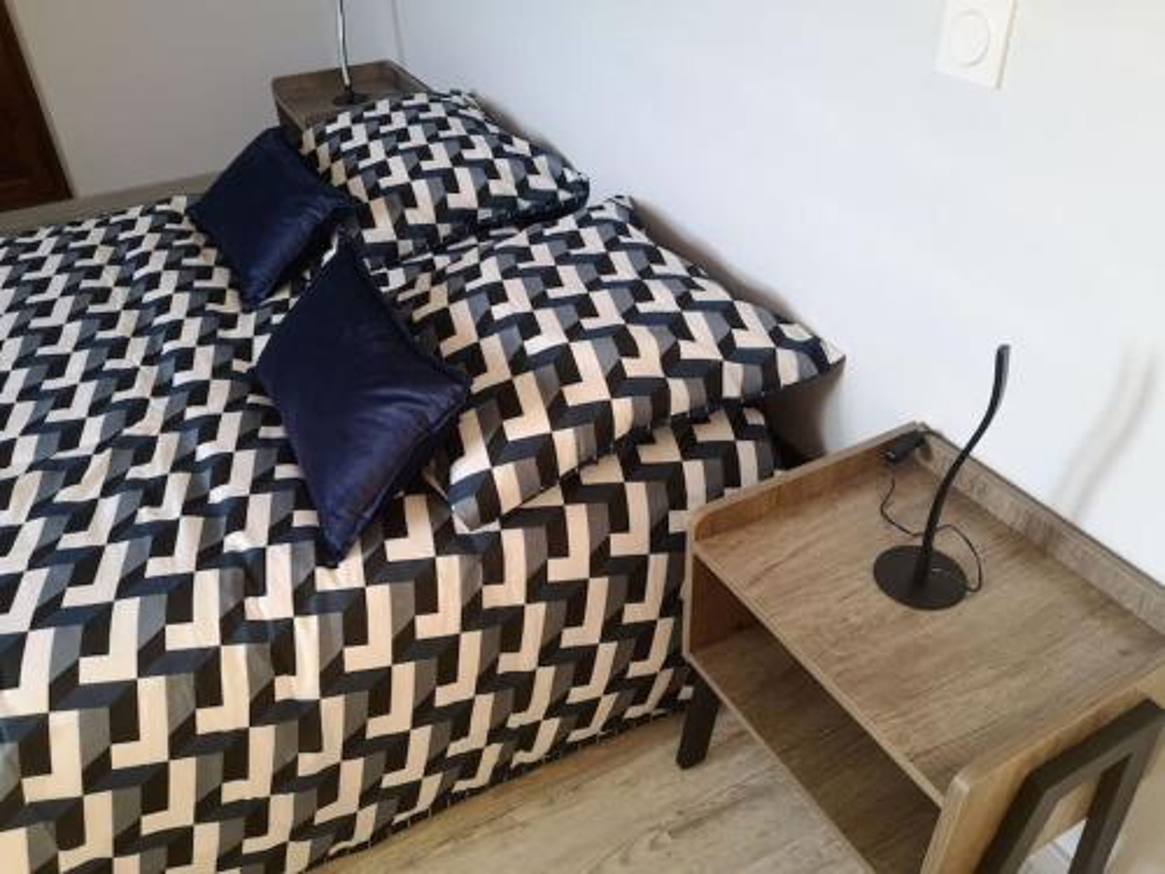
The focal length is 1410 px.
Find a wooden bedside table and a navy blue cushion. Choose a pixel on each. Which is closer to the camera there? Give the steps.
Wooden bedside table: at (327, 85), depth ≈ 351.3 cm
Navy blue cushion: at (355, 397), depth ≈ 195.9 cm
Comparison: 195.9 < 351.3
Closer: navy blue cushion
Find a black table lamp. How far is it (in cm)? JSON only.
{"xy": [923, 560], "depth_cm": 175.9}
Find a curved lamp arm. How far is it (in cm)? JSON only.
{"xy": [958, 464], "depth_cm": 168.8}
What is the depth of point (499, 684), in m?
1.982
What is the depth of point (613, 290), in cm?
210.1
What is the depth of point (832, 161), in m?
1.943
